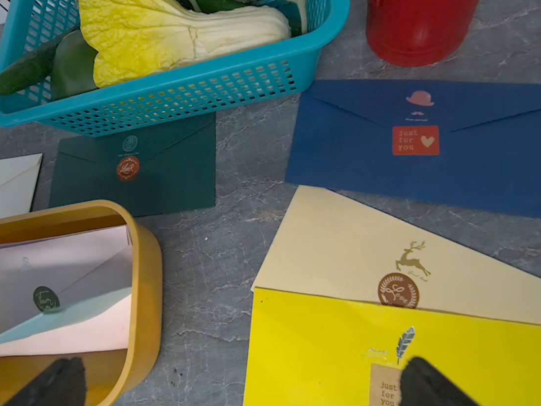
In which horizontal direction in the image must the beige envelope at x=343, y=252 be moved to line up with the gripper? left
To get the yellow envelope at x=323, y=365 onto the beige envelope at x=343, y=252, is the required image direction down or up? up
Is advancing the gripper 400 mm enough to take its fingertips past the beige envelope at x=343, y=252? yes
